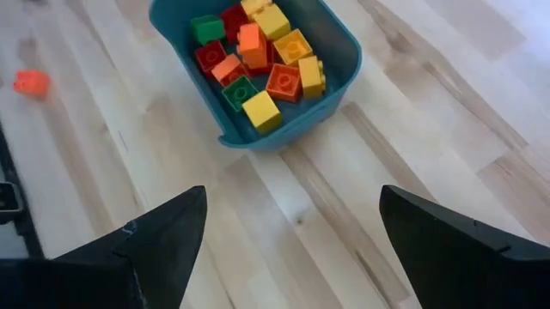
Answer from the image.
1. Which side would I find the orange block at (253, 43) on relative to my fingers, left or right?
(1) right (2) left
(2) left
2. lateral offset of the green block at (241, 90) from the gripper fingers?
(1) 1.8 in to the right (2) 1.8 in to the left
(2) 1.8 in to the left
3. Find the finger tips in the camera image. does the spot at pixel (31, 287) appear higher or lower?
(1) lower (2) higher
(1) lower
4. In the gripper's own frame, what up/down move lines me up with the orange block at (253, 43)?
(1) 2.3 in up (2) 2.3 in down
(1) 2.3 in up
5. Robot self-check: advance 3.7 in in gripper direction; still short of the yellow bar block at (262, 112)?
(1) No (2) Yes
(2) Yes
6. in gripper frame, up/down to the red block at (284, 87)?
0.6 in up
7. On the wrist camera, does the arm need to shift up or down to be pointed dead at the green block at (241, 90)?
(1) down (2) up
(2) up
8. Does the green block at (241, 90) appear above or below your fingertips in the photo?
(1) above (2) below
(1) above
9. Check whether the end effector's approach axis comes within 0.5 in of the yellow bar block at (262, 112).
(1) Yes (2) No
(2) No
